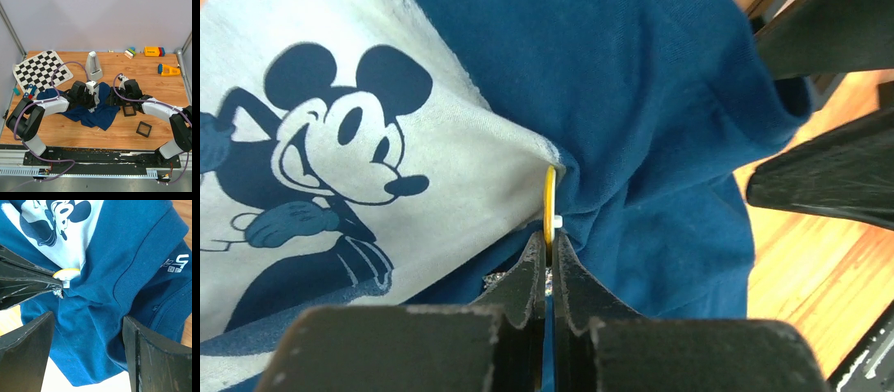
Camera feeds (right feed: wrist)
Input: Find the distance between the brooch near (549, 196) and the camera. Answer in millimeters.
Output: 138 mm, roughly.
